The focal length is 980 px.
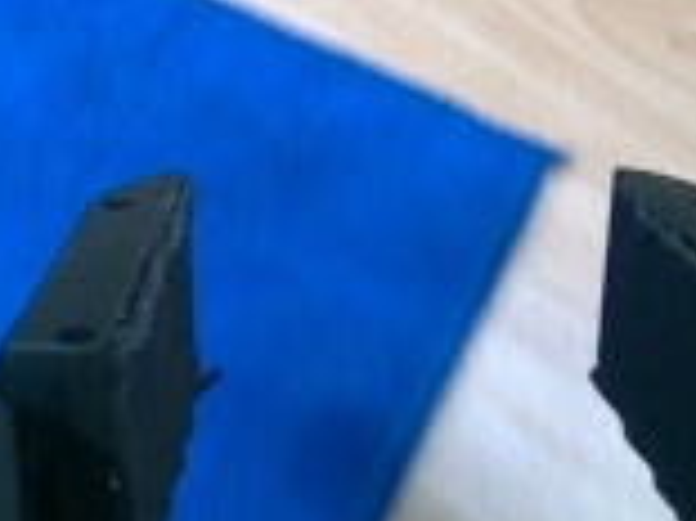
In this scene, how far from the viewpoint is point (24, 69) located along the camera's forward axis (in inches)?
6.66

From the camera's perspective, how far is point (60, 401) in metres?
0.070

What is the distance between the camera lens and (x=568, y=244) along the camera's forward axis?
16.3 centimetres

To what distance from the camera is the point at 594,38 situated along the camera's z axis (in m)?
0.182

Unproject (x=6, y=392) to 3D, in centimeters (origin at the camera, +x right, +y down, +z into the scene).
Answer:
(-2.4, 0.9, 7.0)

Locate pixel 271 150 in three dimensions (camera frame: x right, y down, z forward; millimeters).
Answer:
(-13, -19, 166)

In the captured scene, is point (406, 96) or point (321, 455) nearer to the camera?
point (321, 455)

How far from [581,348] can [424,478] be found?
3.3 cm

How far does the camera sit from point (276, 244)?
158 millimetres

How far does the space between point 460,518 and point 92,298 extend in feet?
0.273

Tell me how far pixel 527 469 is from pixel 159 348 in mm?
81

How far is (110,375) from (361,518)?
0.080 meters

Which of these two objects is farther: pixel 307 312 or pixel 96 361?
pixel 307 312

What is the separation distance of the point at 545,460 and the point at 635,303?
0.189ft

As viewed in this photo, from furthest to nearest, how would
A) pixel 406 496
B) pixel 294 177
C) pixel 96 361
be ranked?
1. pixel 294 177
2. pixel 406 496
3. pixel 96 361

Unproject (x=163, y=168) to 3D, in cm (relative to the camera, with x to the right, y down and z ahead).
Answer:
(-3.1, -1.6, 16.3)

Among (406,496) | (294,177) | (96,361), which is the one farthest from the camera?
(294,177)

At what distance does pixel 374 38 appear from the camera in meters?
0.179

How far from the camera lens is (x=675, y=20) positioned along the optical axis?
0.610ft

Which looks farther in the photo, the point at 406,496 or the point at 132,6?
the point at 132,6

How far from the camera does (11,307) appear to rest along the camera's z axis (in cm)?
15.0

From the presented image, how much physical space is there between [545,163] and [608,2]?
0.041m

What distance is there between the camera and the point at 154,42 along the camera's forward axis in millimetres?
174
